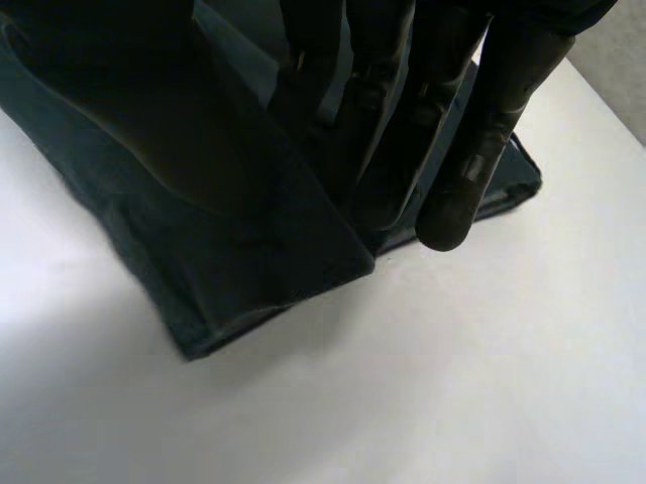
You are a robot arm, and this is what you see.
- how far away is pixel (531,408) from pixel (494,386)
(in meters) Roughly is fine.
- The vector from pixel (494,386) to pixel (531,408) has a length of 0.03 meters.
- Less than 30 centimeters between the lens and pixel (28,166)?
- Yes.
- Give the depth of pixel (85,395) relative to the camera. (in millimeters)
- The range from the camera to pixel (85,395) is 150 millimeters.
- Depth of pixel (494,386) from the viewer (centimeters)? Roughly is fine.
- Pixel (494,386) lies at roughly 23 centimeters from the camera.
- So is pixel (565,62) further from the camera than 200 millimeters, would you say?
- Yes.
